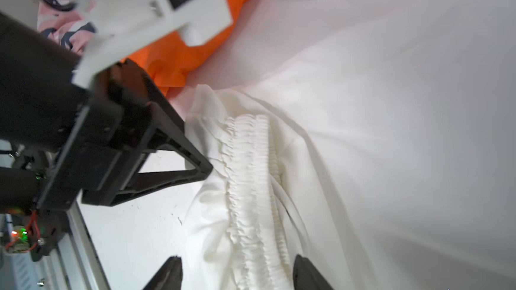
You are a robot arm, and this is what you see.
Straight-line range from the fingertips to the elastic waistband @ (252, 193): 64 millimetres.
